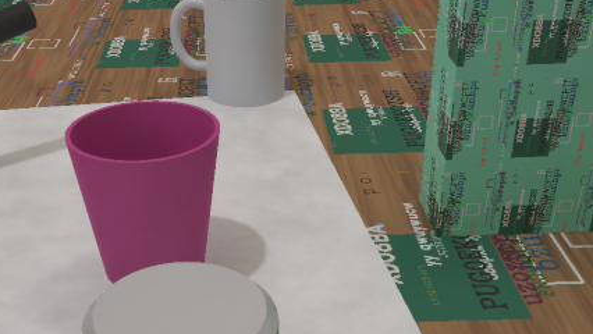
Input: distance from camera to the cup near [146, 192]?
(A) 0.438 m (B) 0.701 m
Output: A
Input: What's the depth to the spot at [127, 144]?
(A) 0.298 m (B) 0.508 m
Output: B
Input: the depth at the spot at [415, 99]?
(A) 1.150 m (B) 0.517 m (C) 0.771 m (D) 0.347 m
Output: C
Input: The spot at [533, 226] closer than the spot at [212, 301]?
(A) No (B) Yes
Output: A
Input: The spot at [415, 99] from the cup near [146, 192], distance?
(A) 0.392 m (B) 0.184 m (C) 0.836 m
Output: A
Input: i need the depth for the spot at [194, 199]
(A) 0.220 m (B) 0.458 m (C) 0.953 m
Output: B
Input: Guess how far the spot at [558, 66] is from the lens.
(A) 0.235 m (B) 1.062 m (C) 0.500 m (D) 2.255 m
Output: C
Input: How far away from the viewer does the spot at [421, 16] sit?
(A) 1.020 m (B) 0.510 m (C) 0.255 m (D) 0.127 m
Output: A
